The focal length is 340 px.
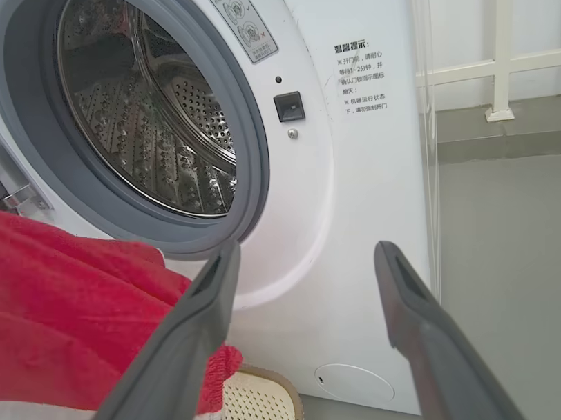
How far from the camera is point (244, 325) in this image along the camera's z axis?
0.433 meters

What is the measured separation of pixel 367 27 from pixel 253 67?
0.090 metres

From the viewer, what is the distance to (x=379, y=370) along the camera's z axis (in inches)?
15.43

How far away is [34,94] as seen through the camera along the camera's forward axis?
38.2 cm

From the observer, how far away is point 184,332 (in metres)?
0.072

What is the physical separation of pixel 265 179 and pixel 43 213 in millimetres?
351

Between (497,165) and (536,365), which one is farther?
(497,165)

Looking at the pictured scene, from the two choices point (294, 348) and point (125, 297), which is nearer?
point (125, 297)

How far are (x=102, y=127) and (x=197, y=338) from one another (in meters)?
0.544

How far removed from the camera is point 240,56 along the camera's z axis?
245 mm

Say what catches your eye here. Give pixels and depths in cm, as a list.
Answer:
- clothes [28, 307]: 20.5 cm
- white railing [497, 59]: 80.7 cm

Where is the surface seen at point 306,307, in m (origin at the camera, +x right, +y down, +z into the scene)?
(0.028, 0.105, 0.366)

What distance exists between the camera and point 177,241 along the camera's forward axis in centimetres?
41.8

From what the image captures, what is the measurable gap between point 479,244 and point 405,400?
39.1 centimetres

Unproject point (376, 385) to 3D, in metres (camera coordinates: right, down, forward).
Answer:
(0.117, 0.214, 0.412)

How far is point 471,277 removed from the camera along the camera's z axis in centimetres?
60.7

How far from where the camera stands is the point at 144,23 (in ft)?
1.891

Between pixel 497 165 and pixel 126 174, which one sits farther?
pixel 497 165
